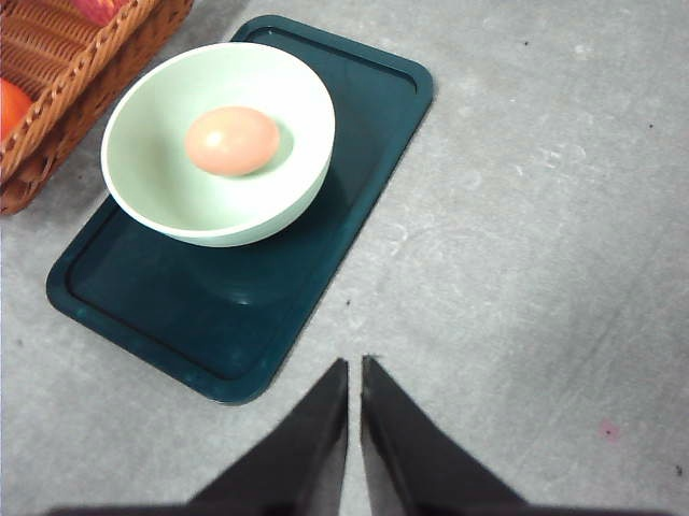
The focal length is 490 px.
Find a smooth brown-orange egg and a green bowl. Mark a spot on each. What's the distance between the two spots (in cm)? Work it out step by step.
Smooth brown-orange egg: at (230, 140), depth ≈ 30.5 cm
Green bowl: at (197, 206), depth ≈ 31.4 cm
Offset in the image plane ≈ 4.7 cm
Depth offset = 31.4 - 30.5 = 0.9 cm
Straight-line distance = sqrt(offset in the image plane^2 + depth offset^2) = sqrt(4.7^2 + 0.9^2) = 4.8 cm
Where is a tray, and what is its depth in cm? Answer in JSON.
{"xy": [216, 317], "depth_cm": 29.7}
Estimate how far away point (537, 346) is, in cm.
28.1
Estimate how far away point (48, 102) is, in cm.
29.2
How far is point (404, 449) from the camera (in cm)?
8.1
